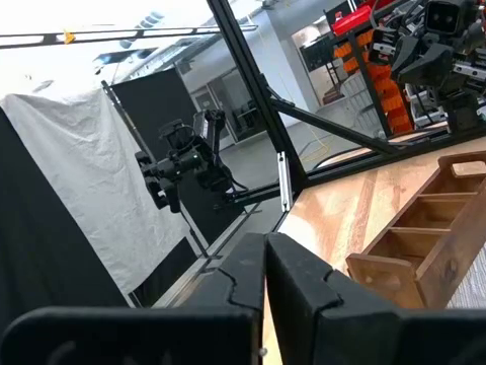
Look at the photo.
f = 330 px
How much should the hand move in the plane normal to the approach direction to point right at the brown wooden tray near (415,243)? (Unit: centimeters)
19.3 centimeters to the right; 13.2 centimeters down.
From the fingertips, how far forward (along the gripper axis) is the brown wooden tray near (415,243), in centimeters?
About 21.9 centimeters.
